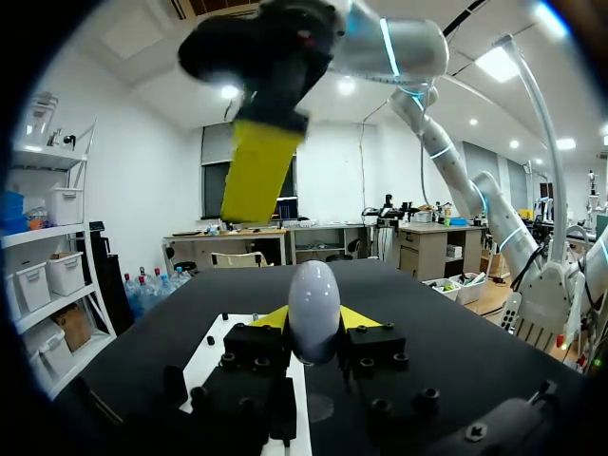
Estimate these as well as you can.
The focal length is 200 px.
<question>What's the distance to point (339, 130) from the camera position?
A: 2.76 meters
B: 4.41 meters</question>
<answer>A: 2.76 meters</answer>
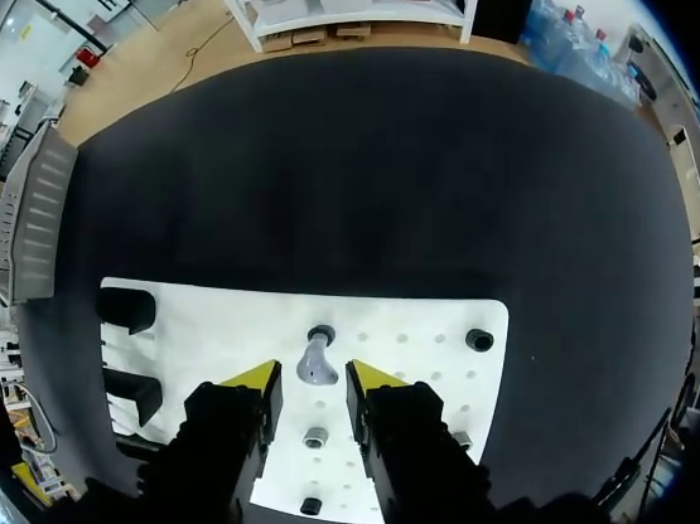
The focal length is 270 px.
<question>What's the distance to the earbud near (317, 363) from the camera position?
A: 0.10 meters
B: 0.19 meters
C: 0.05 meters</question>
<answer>A: 0.10 meters</answer>
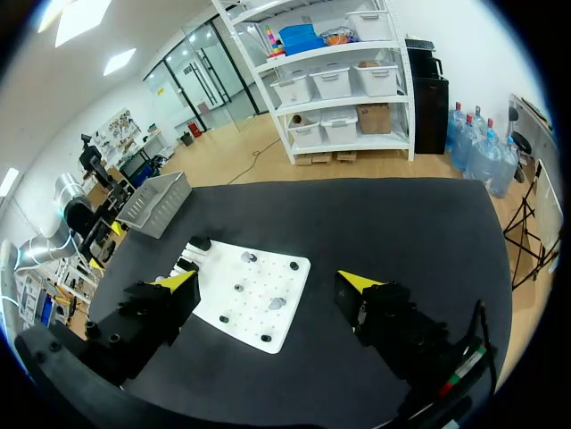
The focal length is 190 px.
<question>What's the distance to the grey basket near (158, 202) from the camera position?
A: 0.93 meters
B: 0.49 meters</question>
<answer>B: 0.49 meters</answer>
